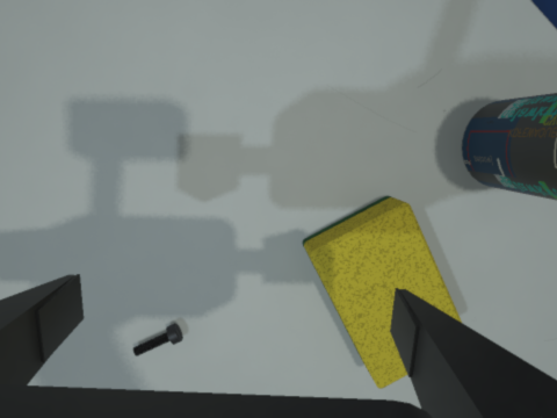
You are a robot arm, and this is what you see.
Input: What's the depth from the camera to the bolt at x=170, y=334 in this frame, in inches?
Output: 9.9 in
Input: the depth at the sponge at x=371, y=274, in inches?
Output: 9.3 in
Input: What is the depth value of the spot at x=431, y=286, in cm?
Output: 24.1 cm
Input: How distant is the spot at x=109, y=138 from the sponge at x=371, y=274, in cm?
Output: 16.2 cm
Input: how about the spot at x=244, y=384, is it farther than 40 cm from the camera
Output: no
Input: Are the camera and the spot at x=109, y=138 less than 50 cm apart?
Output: yes
